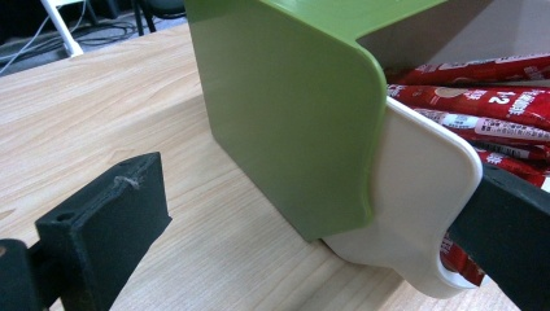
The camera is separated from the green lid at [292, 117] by 5 inches.
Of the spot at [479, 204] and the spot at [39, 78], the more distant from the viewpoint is the spot at [39, 78].
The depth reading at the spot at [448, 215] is 3 inches.
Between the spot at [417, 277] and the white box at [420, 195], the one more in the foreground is the white box at [420, 195].
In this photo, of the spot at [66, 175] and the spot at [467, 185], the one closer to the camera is the spot at [467, 185].
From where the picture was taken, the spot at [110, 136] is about 9 inches away.
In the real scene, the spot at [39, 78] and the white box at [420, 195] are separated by 15 inches, point to point.
